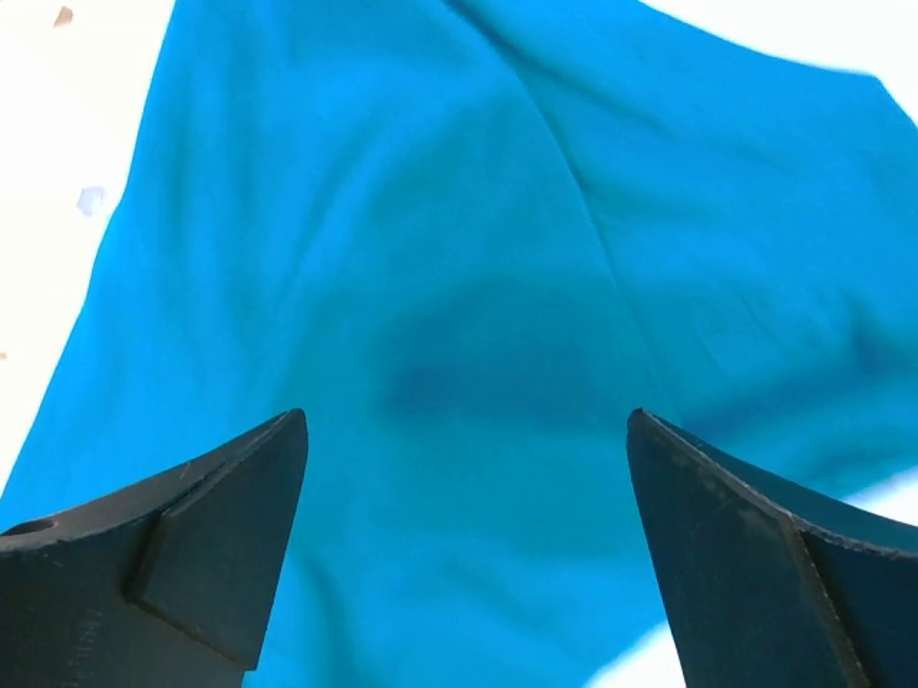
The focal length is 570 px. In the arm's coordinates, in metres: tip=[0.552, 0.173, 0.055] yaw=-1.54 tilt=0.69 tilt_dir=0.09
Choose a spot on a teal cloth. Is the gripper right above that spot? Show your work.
Teal cloth: at (469, 230)
Where the gripper would land: (471, 389)
Error right in the picture ≈ 0.000 m
Error up in the picture ≈ 0.050 m
Picture right, in the arm's axes = (cos(yaw), sin(yaw)) = (cos(-1.54), sin(-1.54)) = (0.031, -1.000)
Picture up, in the arm's axes = (-sin(yaw), cos(yaw)) = (1.000, 0.031)
Move = error right × picture right + error up × picture up = 0.000 × (0.031, -1.000) + 0.050 × (1.000, 0.031) = (0.050, 0.002) m
New position = tip + move = (0.552, 0.173) + (0.050, 0.002) = (0.602, 0.175) m
Length of the move = √(0.050² + 0.002²) = 0.050 m
Lined up (within 0.02 m)? 0.050 ≥ 0.02, so no
